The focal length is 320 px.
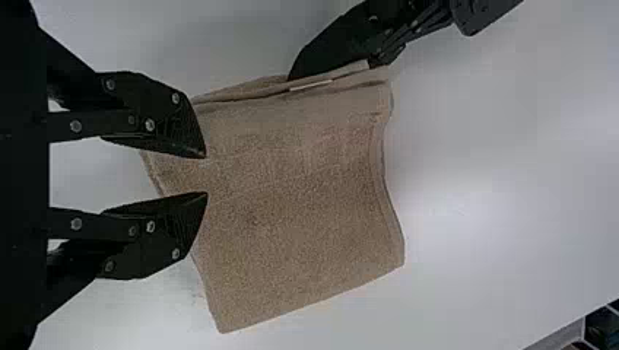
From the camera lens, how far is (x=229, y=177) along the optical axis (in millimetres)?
234

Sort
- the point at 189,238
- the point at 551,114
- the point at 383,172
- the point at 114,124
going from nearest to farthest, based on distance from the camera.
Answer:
the point at 114,124, the point at 189,238, the point at 383,172, the point at 551,114

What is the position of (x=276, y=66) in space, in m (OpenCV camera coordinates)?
(-0.030, -0.085, 0.250)

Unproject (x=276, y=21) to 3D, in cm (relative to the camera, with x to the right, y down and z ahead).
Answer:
(-2.9, -11.6, 24.0)

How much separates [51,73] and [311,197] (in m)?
0.185

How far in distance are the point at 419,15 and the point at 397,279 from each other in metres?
0.270

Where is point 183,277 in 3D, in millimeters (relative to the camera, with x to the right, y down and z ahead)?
(-117, 94, 283)

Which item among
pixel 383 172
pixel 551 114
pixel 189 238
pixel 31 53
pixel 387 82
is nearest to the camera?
pixel 31 53

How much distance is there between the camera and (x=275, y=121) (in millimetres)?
221

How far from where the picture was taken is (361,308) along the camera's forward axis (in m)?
0.352

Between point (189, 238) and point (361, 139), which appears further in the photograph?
point (361, 139)

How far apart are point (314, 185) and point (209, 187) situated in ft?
0.270

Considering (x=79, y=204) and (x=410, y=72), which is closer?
(x=79, y=204)

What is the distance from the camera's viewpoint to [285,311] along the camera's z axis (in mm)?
264

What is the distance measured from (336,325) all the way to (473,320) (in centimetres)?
19.6

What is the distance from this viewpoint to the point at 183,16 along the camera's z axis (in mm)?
222

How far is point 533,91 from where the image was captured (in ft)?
1.075

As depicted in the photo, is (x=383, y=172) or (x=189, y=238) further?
(x=383, y=172)

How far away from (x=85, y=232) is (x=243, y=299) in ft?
0.536

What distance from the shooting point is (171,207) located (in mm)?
160

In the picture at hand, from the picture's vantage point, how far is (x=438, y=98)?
0.299 meters

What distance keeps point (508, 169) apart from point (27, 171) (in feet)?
1.301

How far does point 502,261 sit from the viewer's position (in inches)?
15.49
